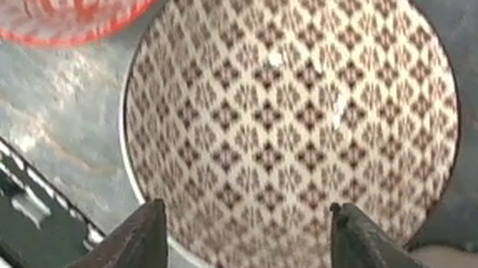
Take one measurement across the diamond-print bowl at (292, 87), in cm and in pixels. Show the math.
Physical size ≈ 11.5 cm
Edge pixels: (139, 195), (435, 35)
Apparent size = √((435 − 139)² + (195 − 35)²) = 336 px
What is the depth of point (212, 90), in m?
0.260
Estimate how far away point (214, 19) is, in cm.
23.9
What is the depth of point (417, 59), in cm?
23.3
